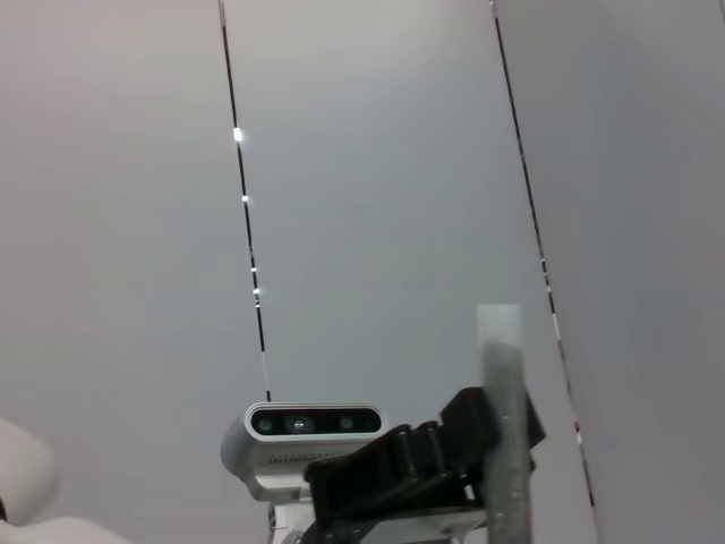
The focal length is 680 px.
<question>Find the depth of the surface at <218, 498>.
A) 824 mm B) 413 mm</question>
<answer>A) 824 mm</answer>
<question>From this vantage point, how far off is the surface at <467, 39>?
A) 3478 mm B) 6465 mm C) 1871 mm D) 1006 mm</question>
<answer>D) 1006 mm</answer>
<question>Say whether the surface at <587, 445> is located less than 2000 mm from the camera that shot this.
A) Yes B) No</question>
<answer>A) Yes</answer>
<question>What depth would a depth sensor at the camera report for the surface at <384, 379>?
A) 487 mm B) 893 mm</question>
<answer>B) 893 mm</answer>
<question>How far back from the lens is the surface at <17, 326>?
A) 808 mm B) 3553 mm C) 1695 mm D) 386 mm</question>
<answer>A) 808 mm</answer>
